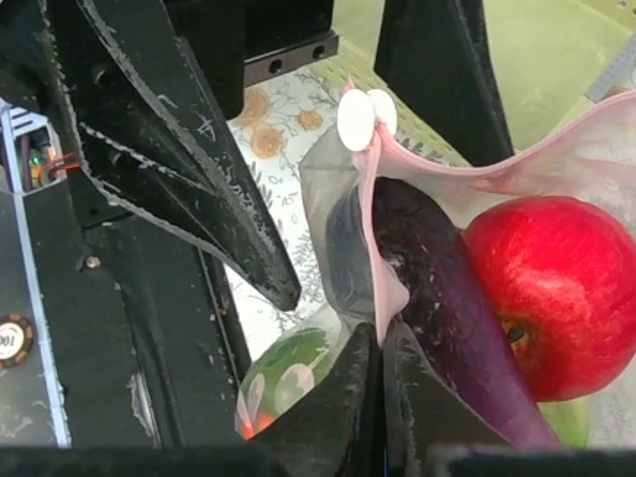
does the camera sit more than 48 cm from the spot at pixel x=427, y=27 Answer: No.
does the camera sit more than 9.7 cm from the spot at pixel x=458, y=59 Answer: Yes.
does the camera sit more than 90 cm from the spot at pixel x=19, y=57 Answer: No.
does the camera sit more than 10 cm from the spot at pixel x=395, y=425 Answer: No.
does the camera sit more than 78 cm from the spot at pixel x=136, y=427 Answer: No.
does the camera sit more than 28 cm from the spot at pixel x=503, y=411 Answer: No.
